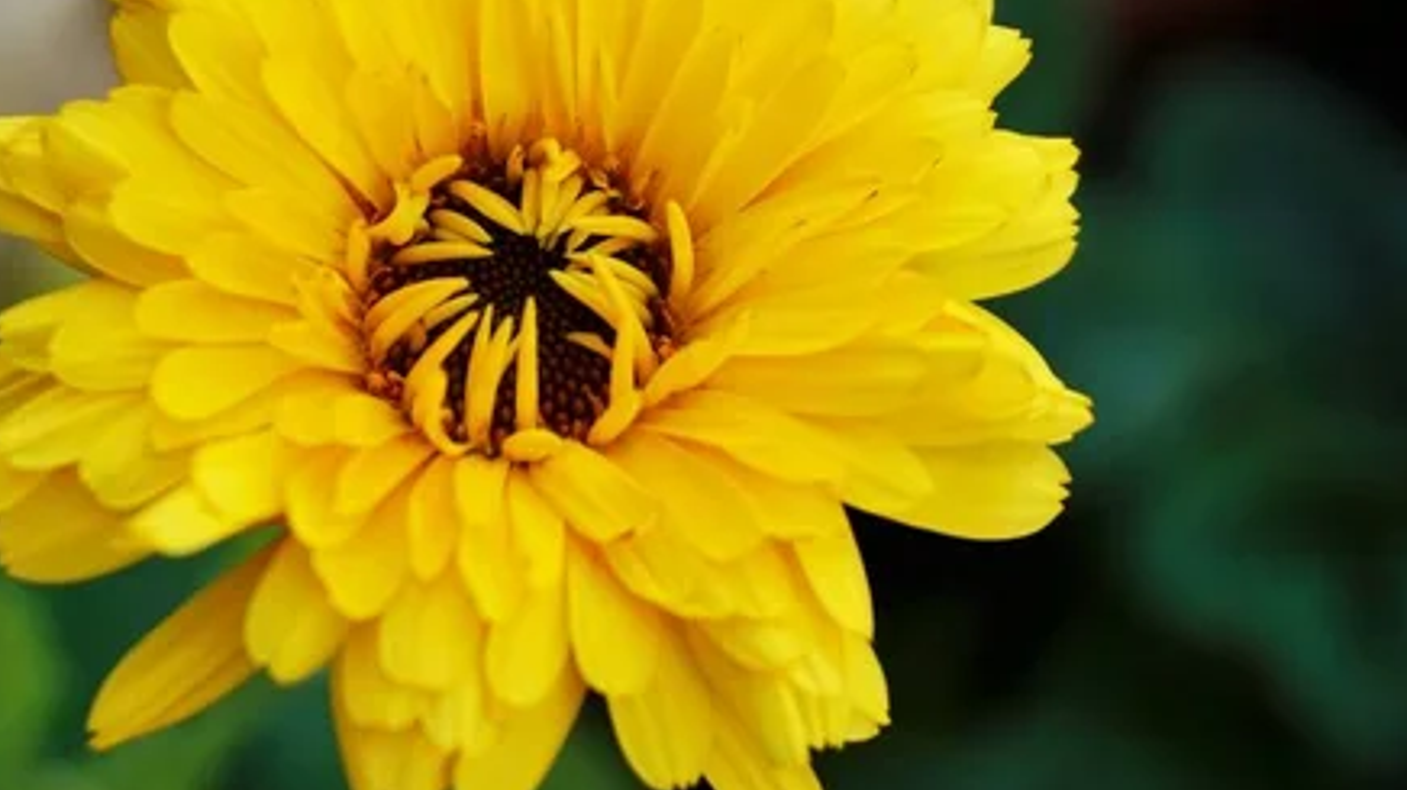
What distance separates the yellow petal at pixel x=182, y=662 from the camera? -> 222 millimeters
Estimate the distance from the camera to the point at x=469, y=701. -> 214 millimeters
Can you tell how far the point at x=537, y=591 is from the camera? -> 219 millimeters
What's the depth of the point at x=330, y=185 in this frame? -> 235 millimeters
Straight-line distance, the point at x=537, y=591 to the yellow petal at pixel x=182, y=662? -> 22 millimeters
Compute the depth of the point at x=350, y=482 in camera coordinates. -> 221 millimeters
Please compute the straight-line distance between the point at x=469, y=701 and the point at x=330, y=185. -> 38 millimeters
